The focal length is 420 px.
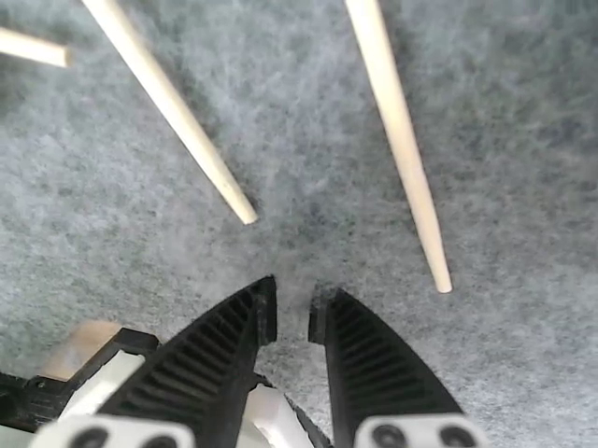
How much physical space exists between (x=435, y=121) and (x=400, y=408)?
64mm

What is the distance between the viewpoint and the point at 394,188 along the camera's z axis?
11.1cm

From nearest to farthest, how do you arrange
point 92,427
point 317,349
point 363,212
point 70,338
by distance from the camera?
point 92,427, point 363,212, point 317,349, point 70,338

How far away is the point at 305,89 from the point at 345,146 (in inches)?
0.68

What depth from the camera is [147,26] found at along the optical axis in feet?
0.31

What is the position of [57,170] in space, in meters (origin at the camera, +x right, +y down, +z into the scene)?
(-0.073, -0.016, 0.123)

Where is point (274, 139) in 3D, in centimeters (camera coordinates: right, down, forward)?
(-0.9, -2.2, 10.7)

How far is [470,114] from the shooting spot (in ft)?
0.32

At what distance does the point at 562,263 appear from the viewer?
11.8 centimetres

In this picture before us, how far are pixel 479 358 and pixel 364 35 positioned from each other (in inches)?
4.51

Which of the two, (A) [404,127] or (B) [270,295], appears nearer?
(A) [404,127]

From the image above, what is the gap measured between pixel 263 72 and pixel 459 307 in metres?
0.09

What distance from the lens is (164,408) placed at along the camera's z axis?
0.08 m

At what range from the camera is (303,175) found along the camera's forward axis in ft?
0.37

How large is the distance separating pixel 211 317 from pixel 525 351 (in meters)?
0.10

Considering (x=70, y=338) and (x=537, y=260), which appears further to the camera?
(x=70, y=338)

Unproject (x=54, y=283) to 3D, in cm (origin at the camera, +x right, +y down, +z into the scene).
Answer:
(-9.2, 2.1, 15.3)

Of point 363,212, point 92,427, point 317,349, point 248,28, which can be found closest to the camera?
point 92,427

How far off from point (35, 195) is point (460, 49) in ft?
0.41

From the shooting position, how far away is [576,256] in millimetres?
116

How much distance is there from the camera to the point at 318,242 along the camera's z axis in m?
0.12

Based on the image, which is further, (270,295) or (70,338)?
(70,338)

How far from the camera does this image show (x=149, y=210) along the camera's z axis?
0.13 m
